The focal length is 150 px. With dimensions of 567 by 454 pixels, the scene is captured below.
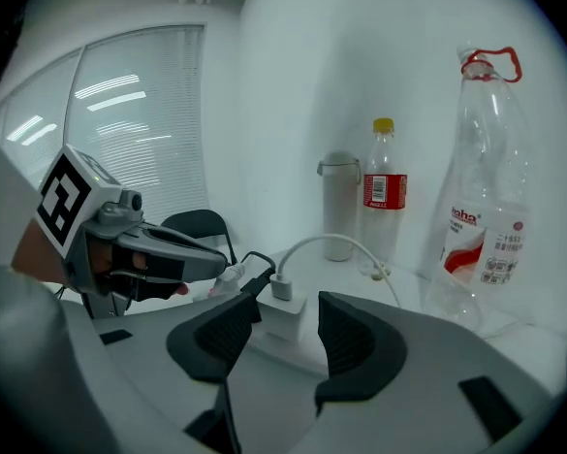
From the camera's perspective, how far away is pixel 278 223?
56.7cm

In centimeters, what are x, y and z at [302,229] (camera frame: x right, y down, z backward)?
(5.9, 0.8, -44.6)

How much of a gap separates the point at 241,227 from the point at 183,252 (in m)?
0.834

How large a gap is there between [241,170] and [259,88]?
459mm

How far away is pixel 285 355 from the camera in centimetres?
12.0

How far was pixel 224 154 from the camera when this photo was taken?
0.925 metres

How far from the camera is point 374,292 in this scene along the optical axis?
0.629 ft

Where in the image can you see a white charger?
(284, 314)

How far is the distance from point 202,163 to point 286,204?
2.553ft

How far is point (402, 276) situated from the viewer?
7.96 inches

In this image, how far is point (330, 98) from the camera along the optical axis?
24.7cm

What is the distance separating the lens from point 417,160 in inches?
6.38

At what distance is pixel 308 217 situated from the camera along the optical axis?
41.2 centimetres

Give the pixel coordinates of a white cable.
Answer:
(335, 237)

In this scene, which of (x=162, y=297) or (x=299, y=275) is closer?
(x=162, y=297)

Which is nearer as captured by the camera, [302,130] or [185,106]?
[302,130]

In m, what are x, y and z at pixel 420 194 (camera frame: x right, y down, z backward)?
(0.211, -0.048, -0.173)

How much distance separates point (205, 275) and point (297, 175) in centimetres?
35.9

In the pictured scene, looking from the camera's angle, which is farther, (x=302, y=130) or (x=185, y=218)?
(x=185, y=218)
